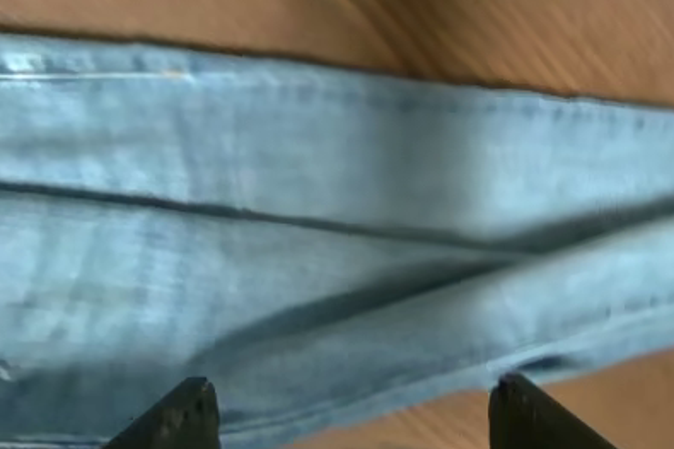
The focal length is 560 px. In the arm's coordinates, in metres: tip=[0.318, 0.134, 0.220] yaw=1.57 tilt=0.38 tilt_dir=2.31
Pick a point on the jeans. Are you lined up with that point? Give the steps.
Jeans: at (118, 217)
Going straight down, the gripper lands at: (236, 188)
Gap right in the image: about -0.063 m
Gap up in the image: about -0.013 m
Image right, in the arm's axes = (cos(yaw), sin(yaw)) = (cos(1.57), sin(1.57)) = (0.001, 1.000)
Image up, in the arm's axes = (-sin(yaw), cos(yaw)) = (-1.000, 0.001)
Move = gap right * image right + gap up * image up = -0.063 * (0.001, 1.000) + (-0.013) * (-1.000, 0.001) = (0.013, -0.063) m
Goal = tip + move = (0.318, 0.134) + (0.013, -0.063) = (0.331, 0.071) m
Distance to move = sqrt(0.013^2 + (-0.063)^2) = 0.064 m
Lined up (within 0.02 m)? 0.064 >= 0.02, so no
